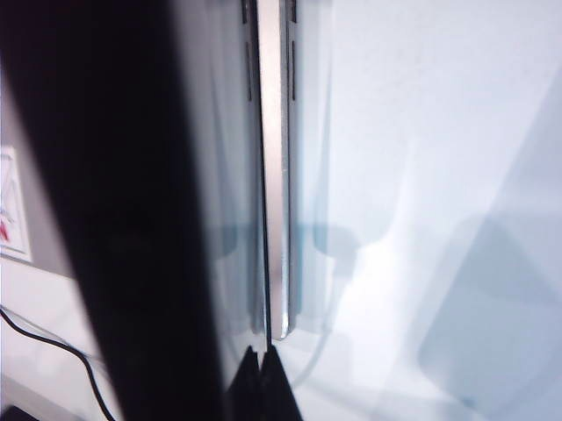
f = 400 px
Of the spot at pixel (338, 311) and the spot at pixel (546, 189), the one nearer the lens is the spot at pixel (546, 189).
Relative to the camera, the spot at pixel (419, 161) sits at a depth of 17 cm.
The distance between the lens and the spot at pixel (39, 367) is 39 cm.
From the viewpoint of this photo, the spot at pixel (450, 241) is 18 cm away.
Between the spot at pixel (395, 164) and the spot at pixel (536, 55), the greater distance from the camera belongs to the spot at pixel (395, 164).
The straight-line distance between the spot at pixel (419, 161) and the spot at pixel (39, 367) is 40 cm.
